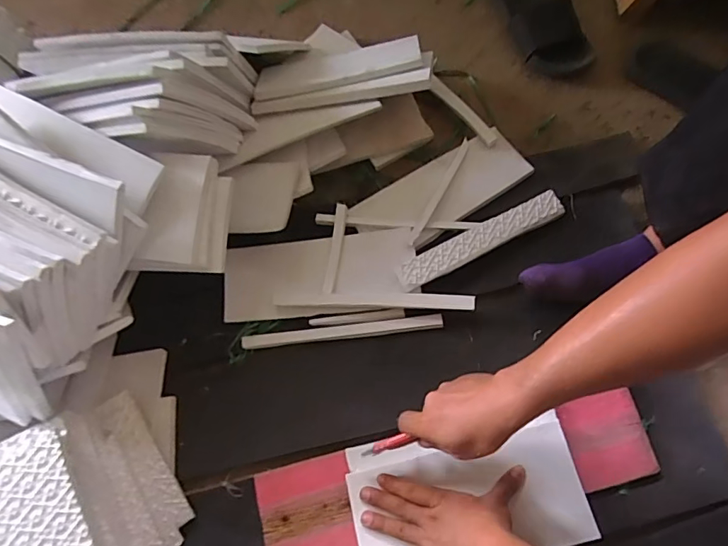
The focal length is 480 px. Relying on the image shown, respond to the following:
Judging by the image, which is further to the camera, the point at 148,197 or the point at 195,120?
the point at 195,120

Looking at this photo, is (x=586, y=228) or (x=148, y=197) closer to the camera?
(x=148, y=197)

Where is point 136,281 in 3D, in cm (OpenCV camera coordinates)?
(-29.7, 1.2, 66.9)

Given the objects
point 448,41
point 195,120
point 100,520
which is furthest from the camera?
point 448,41

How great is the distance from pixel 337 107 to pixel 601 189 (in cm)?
42.0

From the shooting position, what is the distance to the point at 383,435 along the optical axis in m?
0.637

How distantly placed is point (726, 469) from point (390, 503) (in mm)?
424

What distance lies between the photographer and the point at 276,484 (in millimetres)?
623

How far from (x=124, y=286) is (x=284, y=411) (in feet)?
0.867

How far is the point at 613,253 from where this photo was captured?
0.601m

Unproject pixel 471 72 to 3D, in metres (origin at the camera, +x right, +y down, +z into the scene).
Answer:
(0.188, -0.348, 0.825)

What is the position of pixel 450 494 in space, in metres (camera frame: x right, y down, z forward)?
(0.100, 0.252, 0.546)

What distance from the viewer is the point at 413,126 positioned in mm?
783

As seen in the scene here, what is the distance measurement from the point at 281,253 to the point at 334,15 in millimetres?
478

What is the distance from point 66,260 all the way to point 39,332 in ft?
0.296

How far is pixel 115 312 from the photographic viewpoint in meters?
0.654

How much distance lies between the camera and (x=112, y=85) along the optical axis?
0.625 m

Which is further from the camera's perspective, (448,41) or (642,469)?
(448,41)

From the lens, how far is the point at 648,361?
0.374 meters

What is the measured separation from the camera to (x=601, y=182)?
2.335 feet

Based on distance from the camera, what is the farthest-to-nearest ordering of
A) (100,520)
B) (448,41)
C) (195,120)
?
(448,41), (195,120), (100,520)

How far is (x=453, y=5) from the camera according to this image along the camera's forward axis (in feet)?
2.881

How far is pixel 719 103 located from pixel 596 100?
0.914ft
